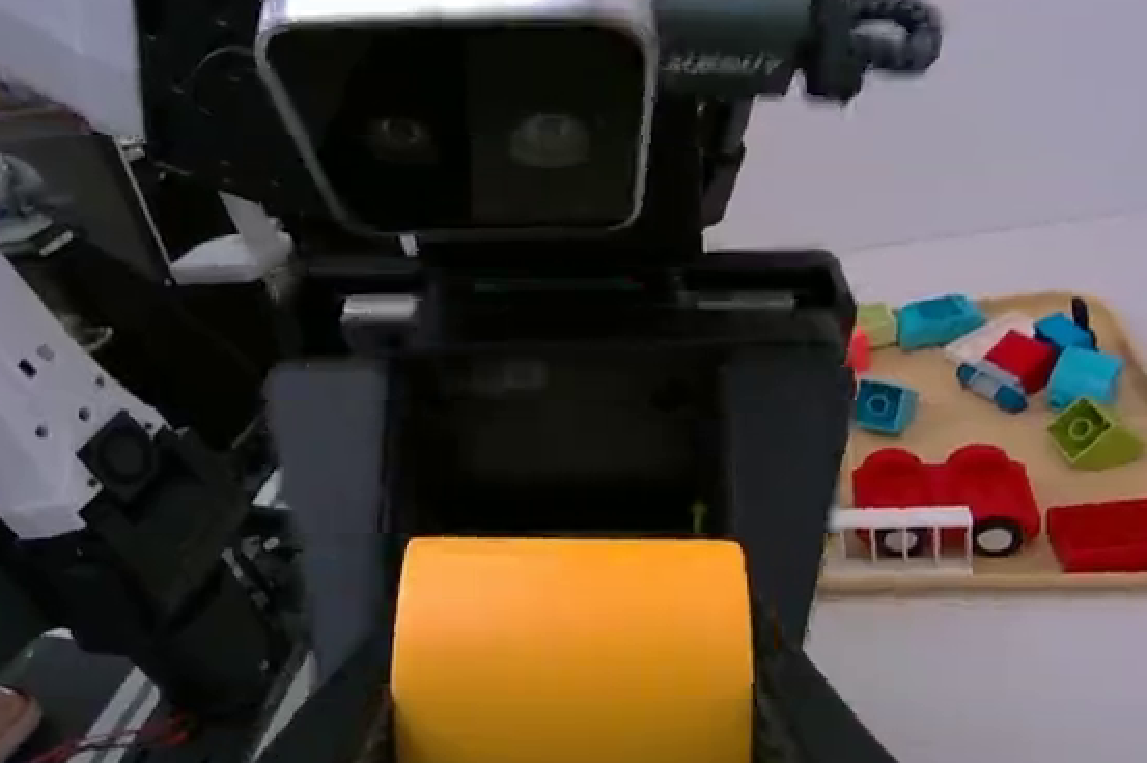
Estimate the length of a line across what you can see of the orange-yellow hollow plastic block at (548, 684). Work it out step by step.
True size ~ 3.1 cm
Opposite edges: (390, 684), (751, 684)
Size in pixels = 751 - 390 = 361 px
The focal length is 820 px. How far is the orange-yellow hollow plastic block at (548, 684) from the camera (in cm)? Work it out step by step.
Distance from the camera = focal length * true size / size in pixels = 820 * 3.1 / 361 = 7.0 cm
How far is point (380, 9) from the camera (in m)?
0.081
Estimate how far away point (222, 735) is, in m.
0.437
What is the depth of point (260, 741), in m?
0.434
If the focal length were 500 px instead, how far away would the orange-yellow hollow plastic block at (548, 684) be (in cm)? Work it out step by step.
Distance from the camera = focal length * true size / size in pixels = 500 * 3.1 / 361 = 4.3 cm
